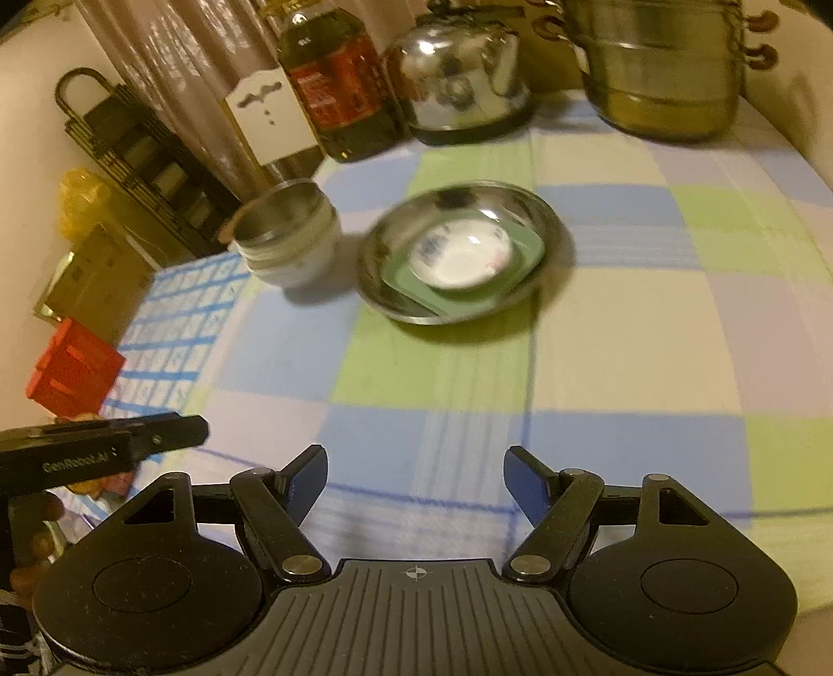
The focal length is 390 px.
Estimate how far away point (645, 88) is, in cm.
34.6
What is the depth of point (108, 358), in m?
1.082
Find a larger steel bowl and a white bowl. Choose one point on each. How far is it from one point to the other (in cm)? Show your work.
Larger steel bowl: at (400, 226), depth ~ 43.2 cm
White bowl: at (464, 252), depth ~ 39.9 cm
Offset in the image plane ~ 8.0 cm
Depth offset = 43.2 - 39.9 = 3.3 cm
Total distance = sqrt(offset in the image plane**2 + depth offset**2) = sqrt(8.0**2 + 3.3**2) = 8.7 cm
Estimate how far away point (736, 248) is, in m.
0.282
